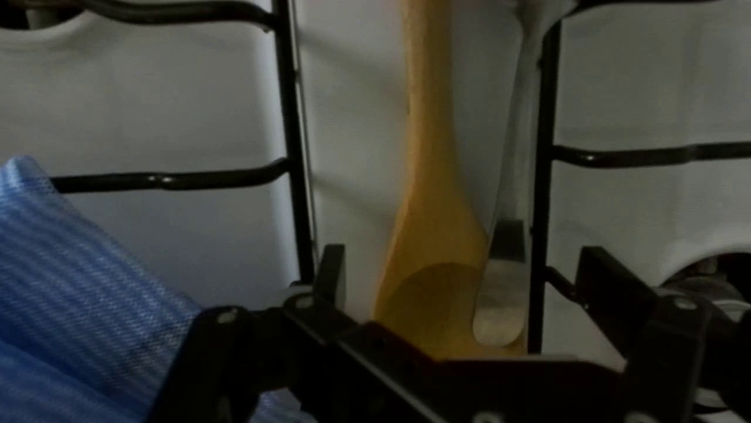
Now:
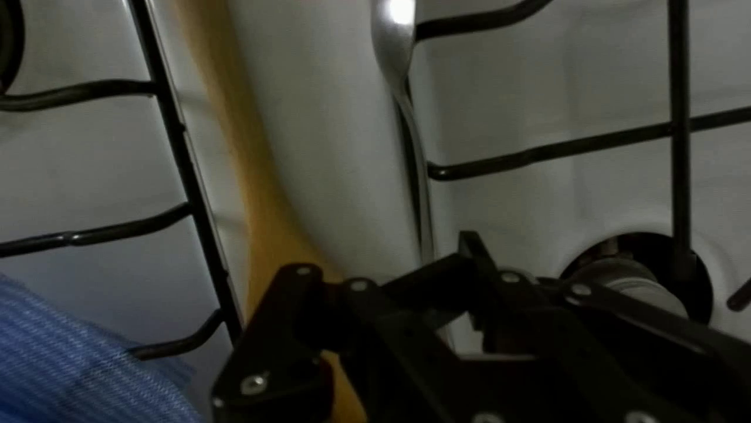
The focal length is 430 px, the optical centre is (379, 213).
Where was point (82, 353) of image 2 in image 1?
[154, 313]
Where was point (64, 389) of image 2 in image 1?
[127, 351]
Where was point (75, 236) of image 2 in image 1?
[166, 179]
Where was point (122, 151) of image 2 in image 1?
[210, 92]
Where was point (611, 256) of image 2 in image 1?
[705, 275]
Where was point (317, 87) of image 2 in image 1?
[454, 47]
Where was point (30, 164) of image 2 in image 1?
[104, 93]
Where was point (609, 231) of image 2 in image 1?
[716, 248]
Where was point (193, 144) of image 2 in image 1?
[305, 94]
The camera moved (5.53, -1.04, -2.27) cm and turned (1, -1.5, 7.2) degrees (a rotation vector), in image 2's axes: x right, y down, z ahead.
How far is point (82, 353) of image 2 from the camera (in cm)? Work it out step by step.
Match in image 1: (154, 313)
Lens distortion: small
Corrected for the turn = (154, 313) rotated by (-1, 1.5, -7.2) degrees = (182, 346)
Disparity in x = 182 − 82 = 100 px
Pixels from centre = 182 − 379 = -197 px
Depth = (focal length × move right − pixels from centre × move ahead) ÷ disparity = (430 × 5.53 − (-197) × (-2.27)) ÷ 100 = (2377.9 − 447.19) ÷ 100 = 1930.71 ÷ 100 = 19.3 cm
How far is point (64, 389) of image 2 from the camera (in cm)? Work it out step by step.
Match in image 1: (127, 351)
Lens distortion: small
Corrected for the turn = (127, 351) rotated by (-1, 1.5, -7.2) degrees = (160, 387)
Disparity in x = 160 − 64 = 96 px
Pixels from centre = 160 − 379 = -219 px
Depth = (focal length × move right − pixels from centre × move ahead) ÷ disparity = (430 × 5.53 − (-219) × (-2.27)) ÷ 96 = (2377.9 − 497.13) ÷ 96 = 1880.77 ÷ 96 = 19.6 cm
